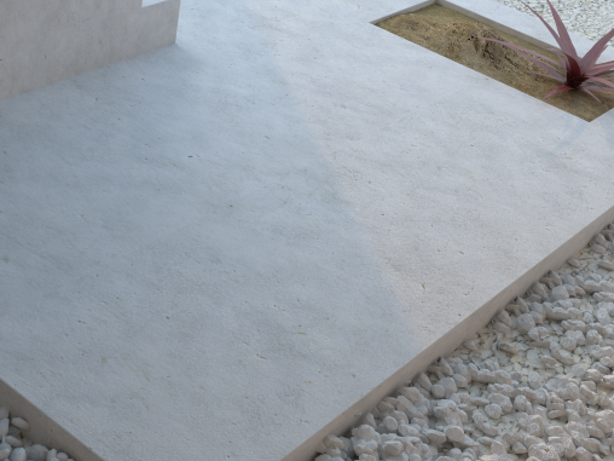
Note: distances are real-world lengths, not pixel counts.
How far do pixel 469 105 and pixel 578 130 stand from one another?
1.32 feet

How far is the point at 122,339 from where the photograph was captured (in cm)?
258

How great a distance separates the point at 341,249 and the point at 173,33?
136cm

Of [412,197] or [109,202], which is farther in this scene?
[412,197]

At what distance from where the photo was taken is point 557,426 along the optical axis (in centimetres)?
277

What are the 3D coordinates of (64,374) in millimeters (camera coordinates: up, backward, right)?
(-333, -2433, -564)

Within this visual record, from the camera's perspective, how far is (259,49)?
13.7 ft

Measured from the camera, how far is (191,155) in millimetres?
3406

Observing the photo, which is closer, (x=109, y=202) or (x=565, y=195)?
(x=109, y=202)

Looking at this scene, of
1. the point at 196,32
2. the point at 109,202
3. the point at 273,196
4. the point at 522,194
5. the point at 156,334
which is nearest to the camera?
the point at 156,334

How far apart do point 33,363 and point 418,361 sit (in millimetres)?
995

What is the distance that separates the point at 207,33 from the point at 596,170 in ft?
5.03

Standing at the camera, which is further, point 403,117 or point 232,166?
point 403,117

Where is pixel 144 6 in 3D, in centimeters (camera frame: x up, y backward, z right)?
(79, -385, -58)

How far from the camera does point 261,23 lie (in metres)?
4.40

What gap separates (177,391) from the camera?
2.46 meters

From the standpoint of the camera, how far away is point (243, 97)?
3.82 metres

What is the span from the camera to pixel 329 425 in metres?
2.49

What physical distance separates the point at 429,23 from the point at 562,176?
121cm

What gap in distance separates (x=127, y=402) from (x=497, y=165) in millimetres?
1807

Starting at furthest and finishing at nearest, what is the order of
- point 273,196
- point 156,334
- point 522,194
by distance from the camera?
point 522,194 → point 273,196 → point 156,334

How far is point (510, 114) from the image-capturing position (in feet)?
13.5

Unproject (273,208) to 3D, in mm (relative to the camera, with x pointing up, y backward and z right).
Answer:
(64, -3232, -101)
